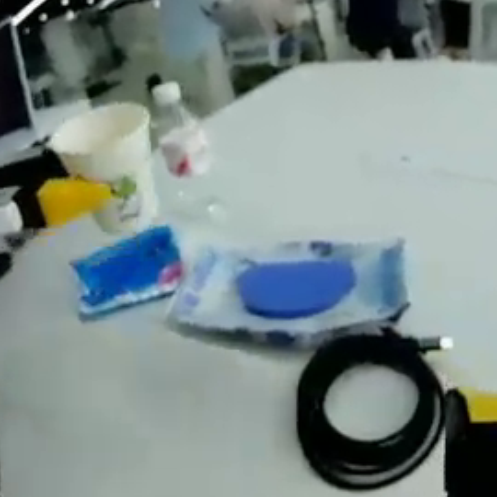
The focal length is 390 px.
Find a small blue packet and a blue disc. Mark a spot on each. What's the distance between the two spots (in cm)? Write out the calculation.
Small blue packet: at (127, 269), depth ≈ 42.9 cm
Blue disc: at (293, 288), depth ≈ 33.5 cm
Offset across the image ≈ 16.7 cm
Depth offset = 42.9 - 33.5 = 9.4 cm
Total distance = √(offset across the image² + depth offset²) = √(16.7² + 9.4²) = 19.2 cm
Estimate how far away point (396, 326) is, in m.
0.28
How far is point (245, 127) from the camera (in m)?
0.78
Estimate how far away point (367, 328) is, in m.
0.27
